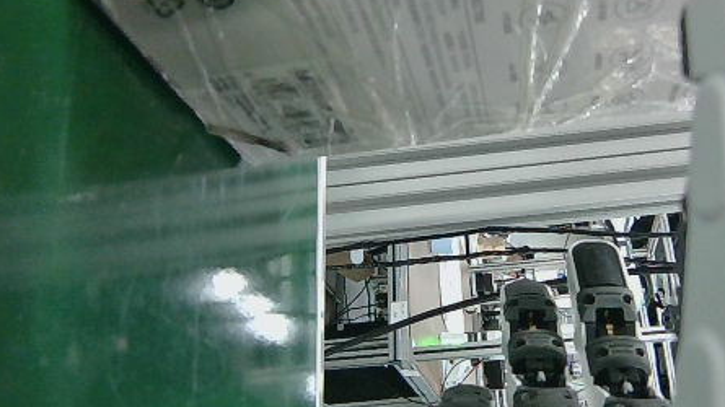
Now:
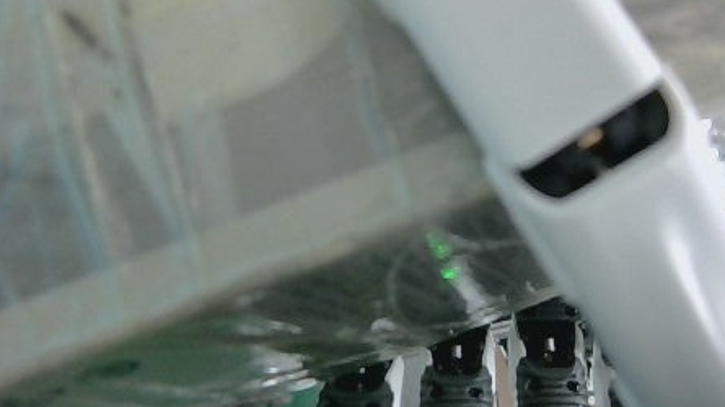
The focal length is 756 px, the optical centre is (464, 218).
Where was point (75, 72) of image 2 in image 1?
out of view
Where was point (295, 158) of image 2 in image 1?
out of view
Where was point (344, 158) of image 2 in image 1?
out of view
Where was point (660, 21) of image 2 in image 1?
out of view
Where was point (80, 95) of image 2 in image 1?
out of view
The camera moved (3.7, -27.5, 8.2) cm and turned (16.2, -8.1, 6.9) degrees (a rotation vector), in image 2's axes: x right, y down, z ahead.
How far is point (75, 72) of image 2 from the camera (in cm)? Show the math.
In image 1: out of view, so can't triangulate
Depth ~ 12.7 cm
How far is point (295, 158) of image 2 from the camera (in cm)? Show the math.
In image 1: out of view, so can't triangulate
Depth ~ 11.2 cm
